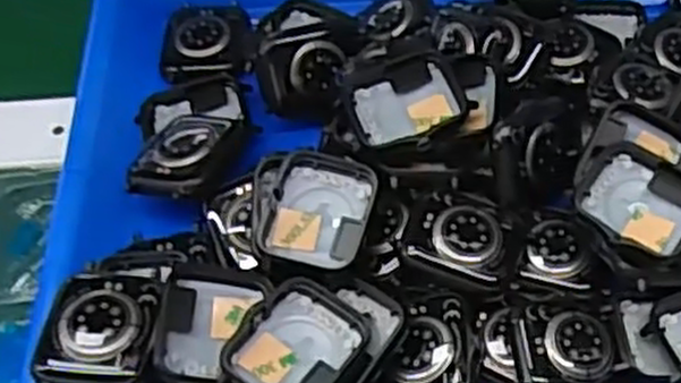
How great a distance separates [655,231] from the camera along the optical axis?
29.2 centimetres

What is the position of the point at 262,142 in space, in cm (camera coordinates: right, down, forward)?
(-3.1, -2.0, 36.7)

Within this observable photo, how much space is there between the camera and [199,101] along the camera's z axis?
1.262 ft

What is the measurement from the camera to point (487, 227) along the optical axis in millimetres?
307

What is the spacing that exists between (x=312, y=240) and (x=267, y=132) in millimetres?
71

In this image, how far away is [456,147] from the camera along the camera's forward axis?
0.321 m

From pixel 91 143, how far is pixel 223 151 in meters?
0.050

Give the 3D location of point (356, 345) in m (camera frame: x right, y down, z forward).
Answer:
(0.006, 0.051, 0.292)

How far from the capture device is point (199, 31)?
39.6cm

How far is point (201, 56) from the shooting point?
39.7 cm

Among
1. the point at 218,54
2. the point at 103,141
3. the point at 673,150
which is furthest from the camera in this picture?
the point at 218,54

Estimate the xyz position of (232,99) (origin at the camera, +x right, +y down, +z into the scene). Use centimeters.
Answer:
(-4.3, -3.9, 37.9)

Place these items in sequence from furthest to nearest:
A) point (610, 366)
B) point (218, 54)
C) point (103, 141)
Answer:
point (218, 54) > point (103, 141) > point (610, 366)

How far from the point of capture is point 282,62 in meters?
0.359

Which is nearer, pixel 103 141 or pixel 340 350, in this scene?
pixel 340 350

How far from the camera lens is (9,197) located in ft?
1.274

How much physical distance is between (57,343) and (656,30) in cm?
25.8

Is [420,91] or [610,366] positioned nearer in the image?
[610,366]

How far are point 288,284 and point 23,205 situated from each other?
0.143 meters

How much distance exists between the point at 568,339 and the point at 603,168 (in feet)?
0.210

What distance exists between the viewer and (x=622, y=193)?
0.301m

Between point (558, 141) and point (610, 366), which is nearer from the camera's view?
point (610, 366)

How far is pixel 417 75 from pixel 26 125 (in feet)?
0.799
